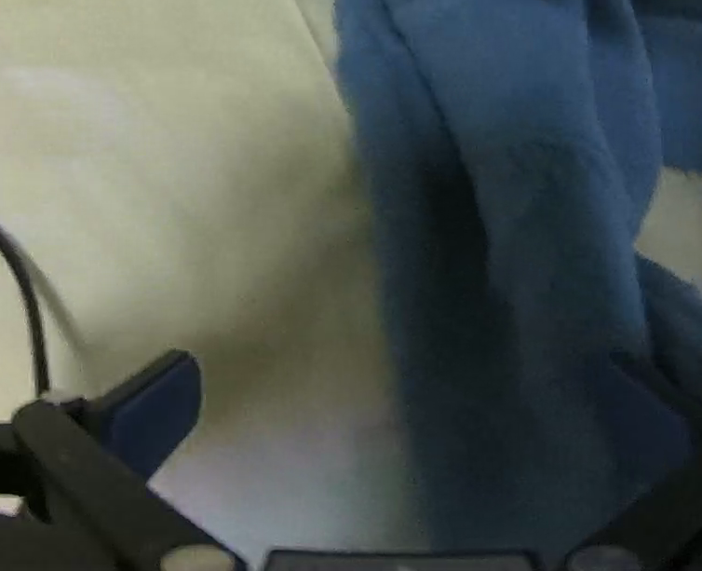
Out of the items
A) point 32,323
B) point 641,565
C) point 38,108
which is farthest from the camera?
point 38,108

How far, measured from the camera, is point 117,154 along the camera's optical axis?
191 millimetres

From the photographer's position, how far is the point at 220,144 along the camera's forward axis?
19.7 cm

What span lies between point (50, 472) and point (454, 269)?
0.395 ft

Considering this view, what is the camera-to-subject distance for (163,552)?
68 mm

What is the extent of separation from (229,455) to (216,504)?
1.3cm

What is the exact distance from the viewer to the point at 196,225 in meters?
0.19

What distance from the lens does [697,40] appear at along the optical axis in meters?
0.21

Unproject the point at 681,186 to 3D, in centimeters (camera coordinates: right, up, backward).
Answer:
(11.1, 3.1, -21.5)

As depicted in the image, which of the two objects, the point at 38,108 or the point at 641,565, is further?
the point at 38,108

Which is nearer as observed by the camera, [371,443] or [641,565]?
[641,565]

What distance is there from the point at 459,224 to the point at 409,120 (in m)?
0.04

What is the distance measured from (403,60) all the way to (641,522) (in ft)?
0.53

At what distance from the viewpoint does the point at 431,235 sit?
0.18 m

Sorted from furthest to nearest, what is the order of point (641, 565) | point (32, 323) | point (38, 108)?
point (38, 108) → point (32, 323) → point (641, 565)

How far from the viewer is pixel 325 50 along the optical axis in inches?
8.58

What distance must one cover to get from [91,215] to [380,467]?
10.1cm

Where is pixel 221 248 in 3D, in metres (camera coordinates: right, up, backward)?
(-0.035, 0.010, -0.184)

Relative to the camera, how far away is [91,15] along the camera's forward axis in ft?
0.69

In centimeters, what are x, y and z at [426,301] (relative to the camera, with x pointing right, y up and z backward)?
(1.9, -0.4, -17.8)

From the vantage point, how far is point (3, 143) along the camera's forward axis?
0.610 ft

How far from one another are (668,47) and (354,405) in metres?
0.16

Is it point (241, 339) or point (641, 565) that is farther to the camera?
point (241, 339)
